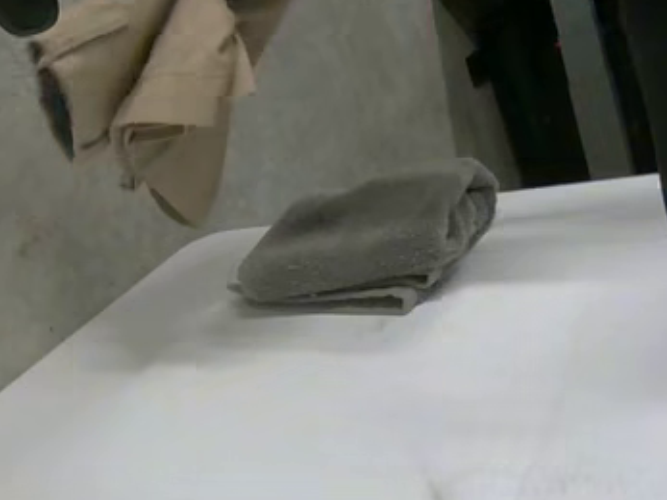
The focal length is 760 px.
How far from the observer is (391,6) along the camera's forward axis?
151.5 centimetres

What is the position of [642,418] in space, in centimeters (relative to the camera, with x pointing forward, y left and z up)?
(41.0, -16.4, -8.9)

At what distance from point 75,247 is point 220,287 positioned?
17.6 cm

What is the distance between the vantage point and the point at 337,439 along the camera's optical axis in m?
0.481

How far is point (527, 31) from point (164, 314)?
55.01 inches

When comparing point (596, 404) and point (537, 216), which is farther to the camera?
point (537, 216)

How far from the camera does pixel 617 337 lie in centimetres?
48.1

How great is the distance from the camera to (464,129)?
1.785 metres

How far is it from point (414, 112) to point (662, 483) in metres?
1.261

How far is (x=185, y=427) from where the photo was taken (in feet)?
1.818

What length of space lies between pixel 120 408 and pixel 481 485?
32.8 centimetres

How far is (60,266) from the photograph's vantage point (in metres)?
0.812

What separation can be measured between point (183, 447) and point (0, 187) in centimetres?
38.0

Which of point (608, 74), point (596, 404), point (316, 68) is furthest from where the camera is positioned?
point (608, 74)

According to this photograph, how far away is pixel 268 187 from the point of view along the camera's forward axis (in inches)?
44.45

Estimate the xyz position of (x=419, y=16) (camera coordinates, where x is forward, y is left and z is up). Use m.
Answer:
(1.628, -0.190, 0.514)

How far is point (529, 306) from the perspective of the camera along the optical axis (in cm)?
54.8

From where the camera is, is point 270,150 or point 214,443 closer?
point 214,443

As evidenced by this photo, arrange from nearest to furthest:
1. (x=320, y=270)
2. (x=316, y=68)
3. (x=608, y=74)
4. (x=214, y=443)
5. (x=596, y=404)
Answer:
(x=596, y=404) → (x=214, y=443) → (x=320, y=270) → (x=316, y=68) → (x=608, y=74)

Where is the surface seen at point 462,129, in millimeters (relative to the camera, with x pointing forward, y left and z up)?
(1774, -303, 285)

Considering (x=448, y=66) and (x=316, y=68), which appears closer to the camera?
(x=316, y=68)

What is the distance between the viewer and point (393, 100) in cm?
149.1

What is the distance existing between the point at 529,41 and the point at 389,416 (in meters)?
1.571
